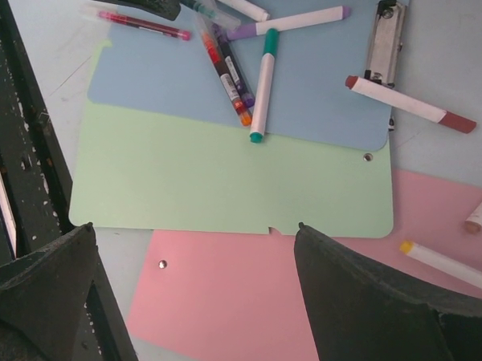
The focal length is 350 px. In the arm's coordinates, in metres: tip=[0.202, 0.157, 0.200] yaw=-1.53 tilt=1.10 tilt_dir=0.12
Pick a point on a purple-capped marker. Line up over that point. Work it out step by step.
Purple-capped marker: at (328, 15)
Going straight down, the gripper lands at: (226, 249)
Offset right in the image ≈ 0.108 m
Offset up in the image ≈ 0.231 m
Image right, in the arm's axes = (cos(yaw), sin(yaw)) = (cos(-1.53), sin(-1.53)) = (0.041, -0.999)
Image up, in the arm's axes = (-sin(yaw), cos(yaw)) = (0.999, 0.041)
Move = offset right · image right + offset up · image up = 0.108 · (0.041, -0.999) + 0.231 · (0.999, 0.041) = (0.235, -0.098) m
New position = tip + move = (0.202, 0.157) + (0.235, -0.098) = (0.437, 0.059) m
Distance to move = √(0.235² + (-0.098)²) = 0.255 m
Lined up to begin with (within 0.02 m)? 0.255 ≥ 0.02, so no
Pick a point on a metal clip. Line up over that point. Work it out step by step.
Metal clip: at (387, 30)
Going straight down, the gripper lands at: (226, 249)
Offset right in the image ≈ 0.161 m
Offset up in the image ≈ 0.210 m
Image right, in the arm's axes = (cos(yaw), sin(yaw)) = (cos(-1.53), sin(-1.53)) = (0.041, -0.999)
Image up, in the arm's axes = (-sin(yaw), cos(yaw)) = (0.999, 0.041)
Move = offset right · image right + offset up · image up = 0.161 · (0.041, -0.999) + 0.210 · (0.999, 0.041) = (0.216, -0.152) m
New position = tip + move = (0.202, 0.157) + (0.216, -0.152) = (0.418, 0.005) m
Distance to move = √(0.216² + (-0.152)²) = 0.264 m
Lined up to begin with (within 0.02 m)? 0.264 ≥ 0.02, so no
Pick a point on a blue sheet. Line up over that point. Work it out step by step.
Blue sheet: at (153, 75)
Going straight down, the gripper lands at: (226, 249)
Offset right in the image ≈ -0.075 m
Offset up in the image ≈ 0.186 m
Image right, in the arm's axes = (cos(yaw), sin(yaw)) = (cos(-1.53), sin(-1.53)) = (0.041, -0.999)
Image up, in the arm's axes = (-sin(yaw), cos(yaw)) = (0.999, 0.041)
Move = offset right · image right + offset up · image up = -0.075 · (0.041, -0.999) + 0.186 · (0.999, 0.041) = (0.183, 0.083) m
New position = tip + move = (0.202, 0.157) + (0.183, 0.083) = (0.385, 0.240) m
Distance to move = √(0.183² + 0.083²) = 0.201 m
Lined up to begin with (within 0.02 m)? 0.201 ≥ 0.02, so no
